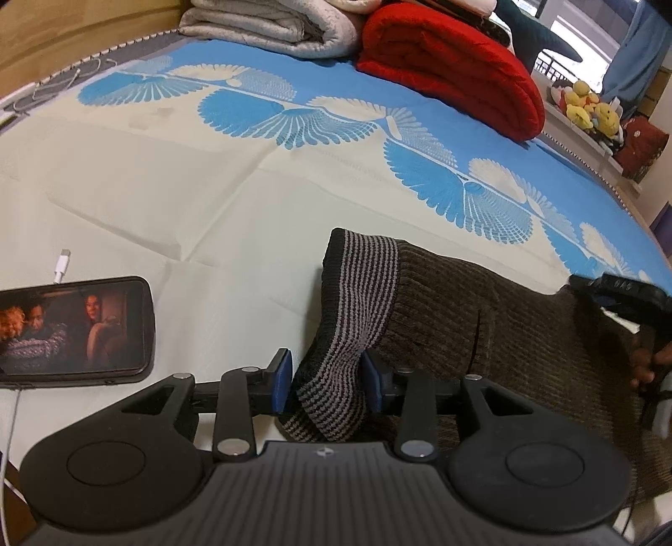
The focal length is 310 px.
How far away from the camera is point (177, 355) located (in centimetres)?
17.5

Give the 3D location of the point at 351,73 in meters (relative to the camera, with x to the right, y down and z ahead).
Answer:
(0.058, -0.524, 0.664)

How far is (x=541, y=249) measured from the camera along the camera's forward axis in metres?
0.383

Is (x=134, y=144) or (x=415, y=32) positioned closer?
(x=134, y=144)

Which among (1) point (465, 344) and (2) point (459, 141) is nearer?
(1) point (465, 344)

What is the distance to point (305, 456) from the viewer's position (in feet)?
0.191

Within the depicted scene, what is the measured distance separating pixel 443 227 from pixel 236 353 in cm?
25.9

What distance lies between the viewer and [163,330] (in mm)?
182

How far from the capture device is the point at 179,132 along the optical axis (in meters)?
0.320

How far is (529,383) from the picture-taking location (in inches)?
8.01

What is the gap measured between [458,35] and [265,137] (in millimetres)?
613

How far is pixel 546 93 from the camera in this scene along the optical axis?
1.403 metres

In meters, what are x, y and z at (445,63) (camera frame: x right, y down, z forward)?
(0.300, -0.557, 0.619)

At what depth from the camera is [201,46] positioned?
591 mm

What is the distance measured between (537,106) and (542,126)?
78mm

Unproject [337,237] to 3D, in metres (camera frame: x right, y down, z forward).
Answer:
(0.005, -0.027, 0.194)

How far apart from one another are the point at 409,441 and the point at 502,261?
33.1cm

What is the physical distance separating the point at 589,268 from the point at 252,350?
56.1 centimetres

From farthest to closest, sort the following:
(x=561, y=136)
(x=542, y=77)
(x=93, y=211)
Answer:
(x=542, y=77), (x=561, y=136), (x=93, y=211)

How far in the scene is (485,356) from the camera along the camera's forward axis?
0.194m

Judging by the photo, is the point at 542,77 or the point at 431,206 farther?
the point at 542,77

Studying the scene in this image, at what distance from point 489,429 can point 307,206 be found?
0.255m

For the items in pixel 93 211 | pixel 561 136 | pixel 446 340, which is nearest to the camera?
pixel 446 340
